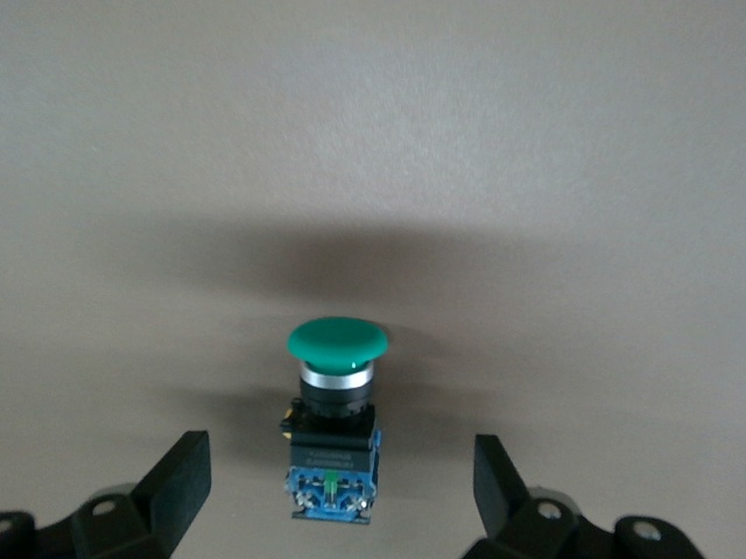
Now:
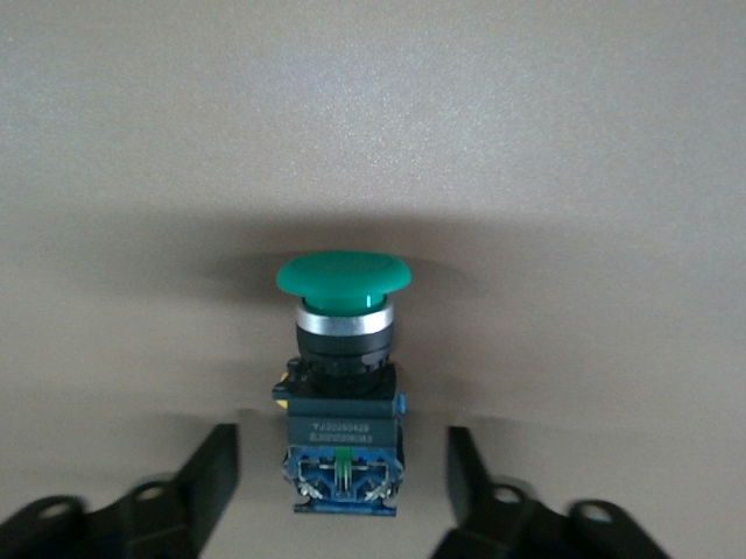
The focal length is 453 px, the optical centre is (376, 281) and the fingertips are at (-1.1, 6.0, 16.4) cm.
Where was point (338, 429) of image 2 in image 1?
[328, 456]
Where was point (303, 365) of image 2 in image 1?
[304, 405]
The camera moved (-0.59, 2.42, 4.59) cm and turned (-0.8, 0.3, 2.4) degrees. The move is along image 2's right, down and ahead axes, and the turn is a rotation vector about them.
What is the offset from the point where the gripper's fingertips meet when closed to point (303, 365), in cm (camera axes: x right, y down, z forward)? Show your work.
In image 1: (304, 405)
Lens distortion: small
With the camera's turn undone = (304, 405) rotated by (0.8, -0.3, -2.4) degrees = (307, 401)
Parallax in y = 401 - 365 = 36 px
Pixels from centre = 401 - 281 = 120 px
Depth = (focal length · move down - pixels from centre · move ahead) / parallax = (453 · 2.42 - 120 · 4.59) / 36 = (1096.26 - 550.8) / 36 = 545.46 / 36 = 15.2 cm
Right of the camera = (x - centre x) · depth / focal length = (303 - 376) · 15.2 / 453 = -2.4 cm
Down from the camera = (y - centre y) · depth / focal length = (365 - 281) · 15.2 / 453 = 2.8 cm
Offset = (right, down, depth) - fingertips = (-2.4, 2.8, 15.2) - (-1.1, 6.0, 16.4) = (-1.3, -3.2, -1.2) cm
Would the fingertips close on that exact spot? no
